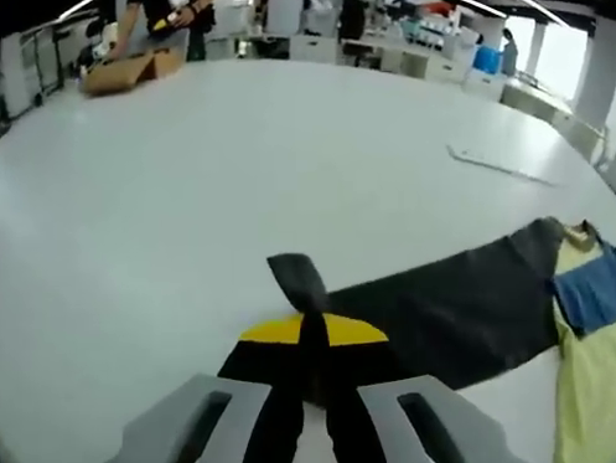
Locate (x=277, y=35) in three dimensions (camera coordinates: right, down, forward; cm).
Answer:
(-26.8, -161.5, 174.2)

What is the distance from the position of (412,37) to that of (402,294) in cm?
567.0

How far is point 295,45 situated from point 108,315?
226.7 centimetres

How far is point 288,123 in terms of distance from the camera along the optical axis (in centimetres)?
42.5

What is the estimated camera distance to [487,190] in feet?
1.061

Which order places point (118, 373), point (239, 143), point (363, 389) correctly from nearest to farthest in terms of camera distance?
point (363, 389) < point (118, 373) < point (239, 143)

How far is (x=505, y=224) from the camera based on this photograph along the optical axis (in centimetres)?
27.4

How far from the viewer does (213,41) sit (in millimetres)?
1881

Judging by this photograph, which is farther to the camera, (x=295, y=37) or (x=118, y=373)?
(x=295, y=37)

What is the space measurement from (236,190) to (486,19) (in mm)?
6774

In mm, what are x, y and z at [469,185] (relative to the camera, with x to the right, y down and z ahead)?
(235, -62, 329)

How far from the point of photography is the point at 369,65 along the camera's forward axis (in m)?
3.869

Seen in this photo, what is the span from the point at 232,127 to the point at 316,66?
1.851 feet

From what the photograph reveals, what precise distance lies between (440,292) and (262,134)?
337 millimetres

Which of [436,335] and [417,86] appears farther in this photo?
[417,86]

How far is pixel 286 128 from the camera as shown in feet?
1.345

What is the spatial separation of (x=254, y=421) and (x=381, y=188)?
0.293 m

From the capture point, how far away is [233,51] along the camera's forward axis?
1928 millimetres

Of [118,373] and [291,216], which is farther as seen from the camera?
[291,216]

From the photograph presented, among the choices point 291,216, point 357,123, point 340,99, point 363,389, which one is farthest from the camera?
point 340,99

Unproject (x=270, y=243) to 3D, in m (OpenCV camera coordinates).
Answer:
(-0.035, 0.012, 0.244)

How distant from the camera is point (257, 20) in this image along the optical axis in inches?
69.65

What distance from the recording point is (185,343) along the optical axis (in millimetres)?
175
